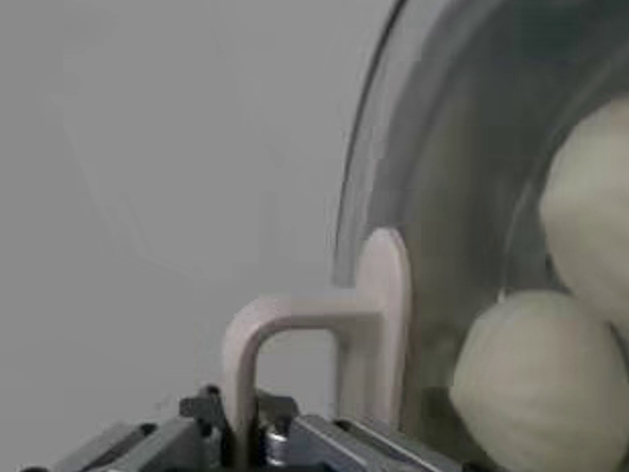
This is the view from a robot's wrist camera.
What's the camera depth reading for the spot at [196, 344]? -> 49.8 centimeters
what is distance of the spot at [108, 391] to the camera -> 48.6 centimeters
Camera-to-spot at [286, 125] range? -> 49.9 centimeters
